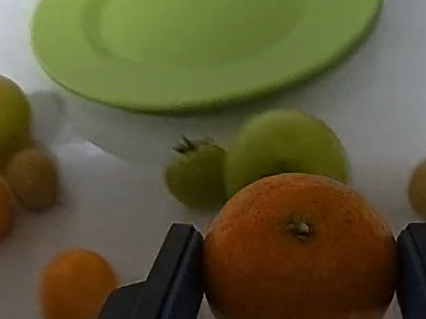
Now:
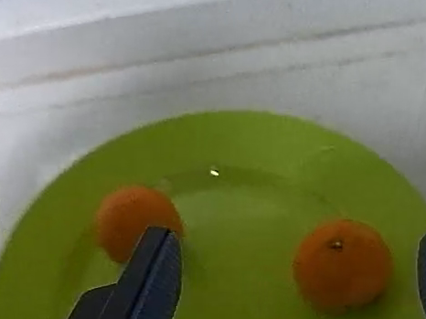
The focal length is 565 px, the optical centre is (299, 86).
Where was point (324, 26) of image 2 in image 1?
out of view
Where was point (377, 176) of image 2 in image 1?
out of view
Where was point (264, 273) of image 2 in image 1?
out of view
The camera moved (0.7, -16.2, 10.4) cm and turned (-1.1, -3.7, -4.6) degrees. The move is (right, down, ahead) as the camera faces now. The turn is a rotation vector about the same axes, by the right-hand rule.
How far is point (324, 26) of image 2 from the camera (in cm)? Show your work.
Match in image 1: out of view, so can't triangulate
Depth ≈ 38.9 cm
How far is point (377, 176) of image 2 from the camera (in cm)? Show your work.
Match in image 1: out of view, so can't triangulate
Depth ≈ 27.9 cm
